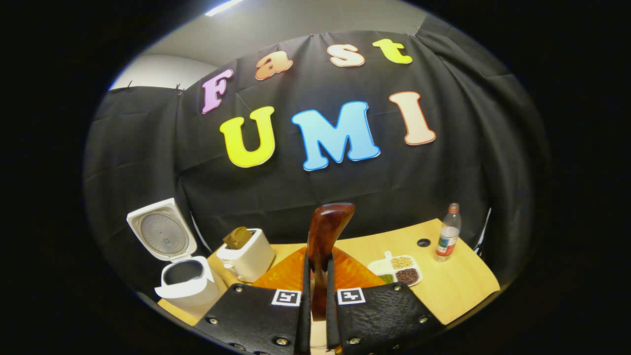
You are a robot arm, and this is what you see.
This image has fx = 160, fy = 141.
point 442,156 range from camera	0.57 meters
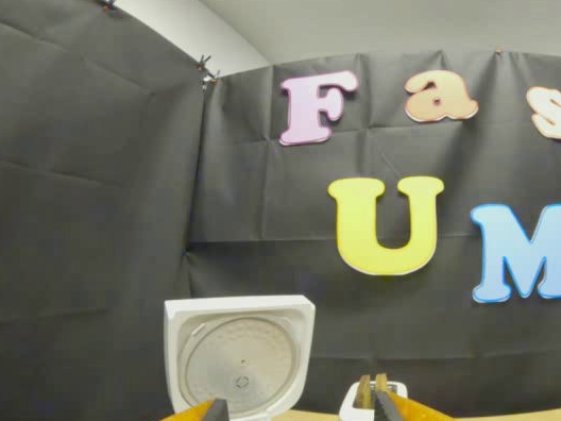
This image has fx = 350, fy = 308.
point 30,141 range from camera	0.69 meters
